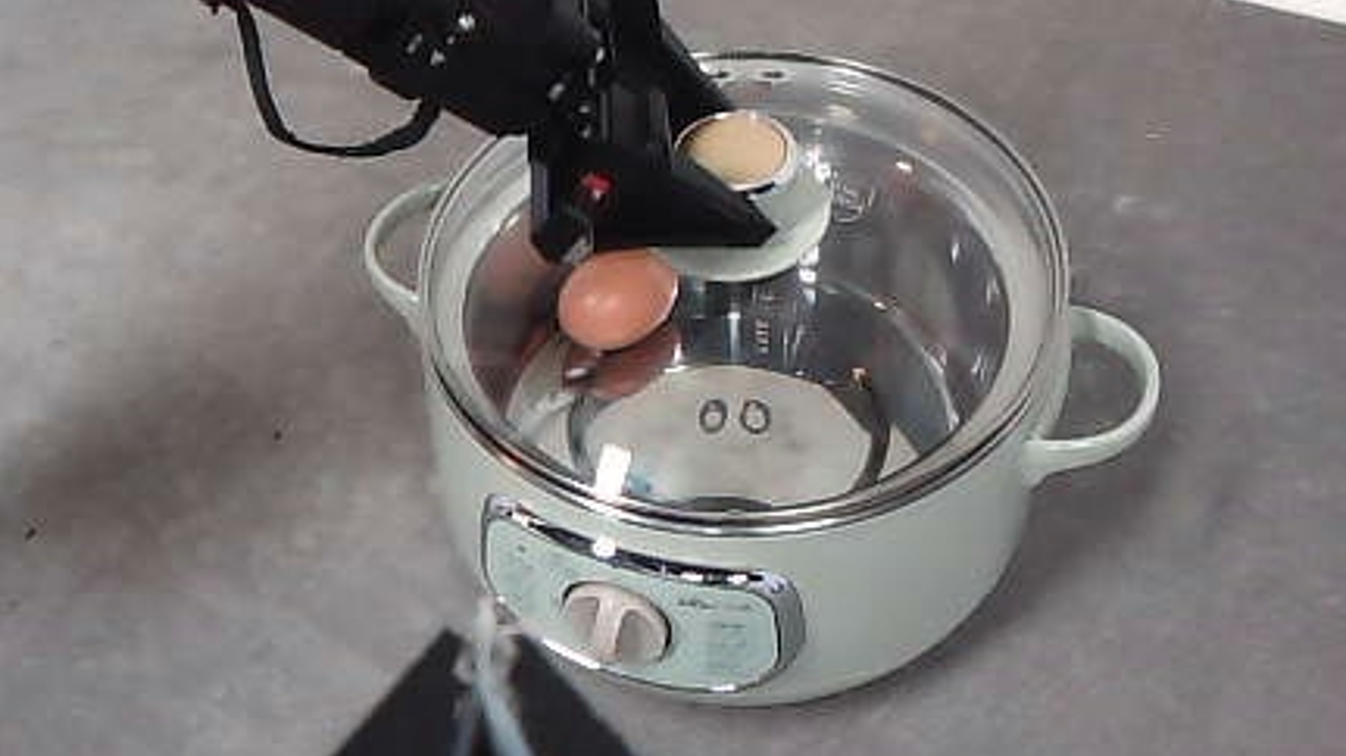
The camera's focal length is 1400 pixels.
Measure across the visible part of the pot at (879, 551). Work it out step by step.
Actual size ≈ 25.8 cm
Opposite edges: (462, 548), (1047, 194)
Size in the image = √((1047 - 462)² + (548 - 194)²) = 684 px
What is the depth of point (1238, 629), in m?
0.557
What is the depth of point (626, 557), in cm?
47.4
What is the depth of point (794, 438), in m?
0.621
